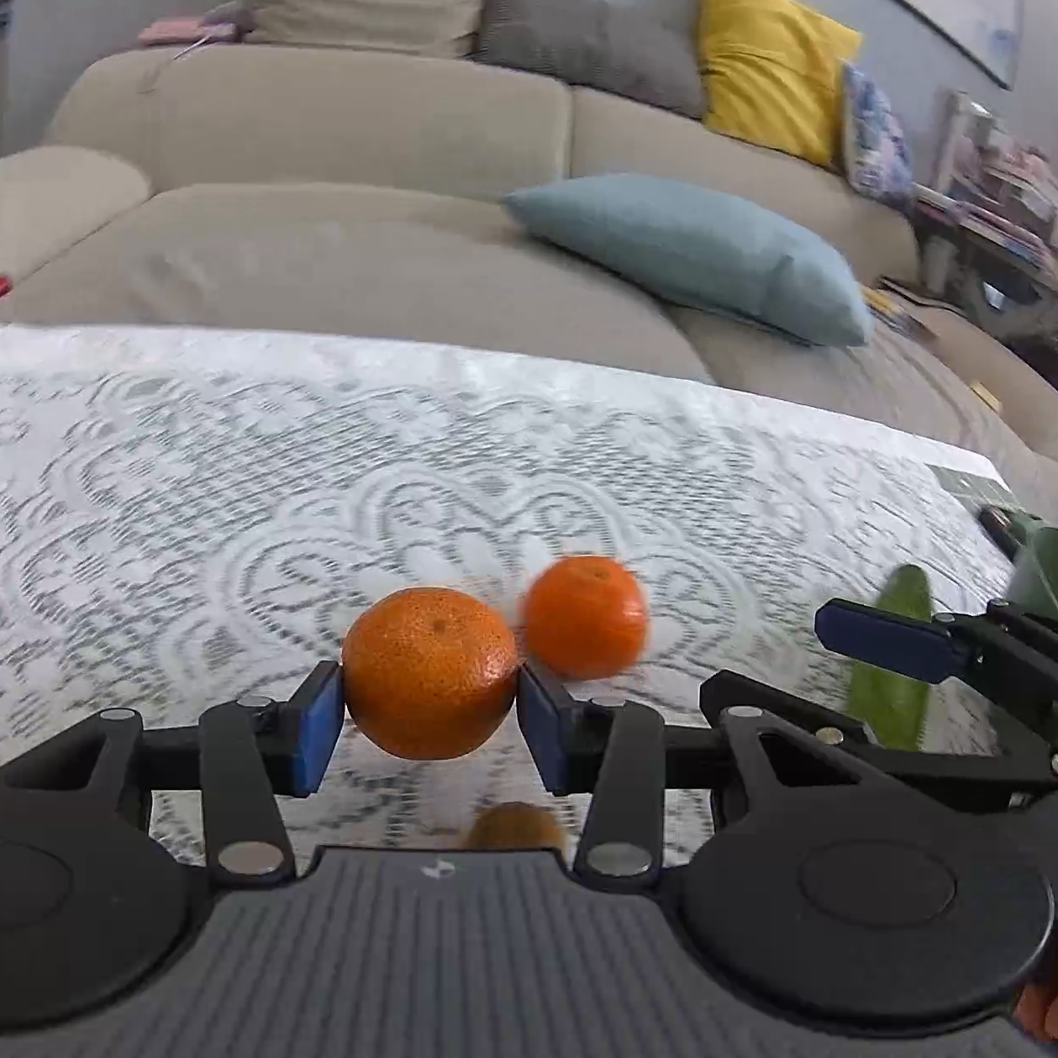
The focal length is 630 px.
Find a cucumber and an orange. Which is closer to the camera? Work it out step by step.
Cucumber: at (893, 702), depth ~ 18.9 cm
Orange: at (431, 661), depth ~ 13.8 cm
Depths: 13.8 < 18.9
Closer: orange
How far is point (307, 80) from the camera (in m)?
0.892
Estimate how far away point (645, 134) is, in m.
0.996
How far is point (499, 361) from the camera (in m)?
0.435
